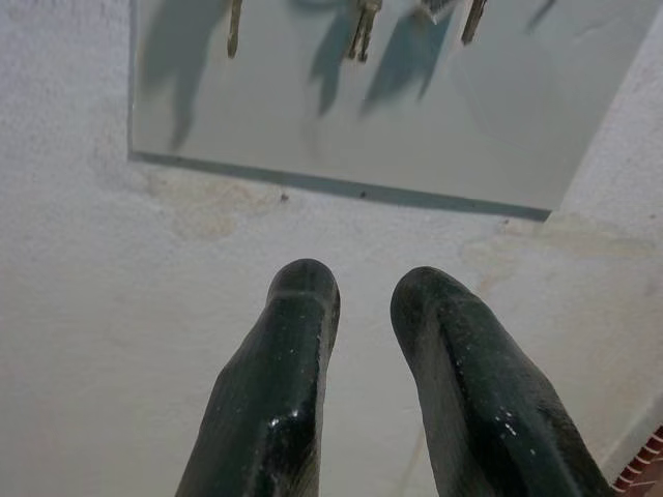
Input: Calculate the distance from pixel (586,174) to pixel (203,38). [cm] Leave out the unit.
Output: 27.1
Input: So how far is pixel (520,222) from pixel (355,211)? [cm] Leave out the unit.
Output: 12.9
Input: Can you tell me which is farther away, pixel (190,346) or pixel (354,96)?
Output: pixel (190,346)
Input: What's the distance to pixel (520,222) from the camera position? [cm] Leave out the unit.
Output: 31.4
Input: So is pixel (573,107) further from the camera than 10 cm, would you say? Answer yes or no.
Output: yes
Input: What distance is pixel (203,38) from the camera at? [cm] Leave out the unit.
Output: 21.0
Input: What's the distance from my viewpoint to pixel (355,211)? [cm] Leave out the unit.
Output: 28.0
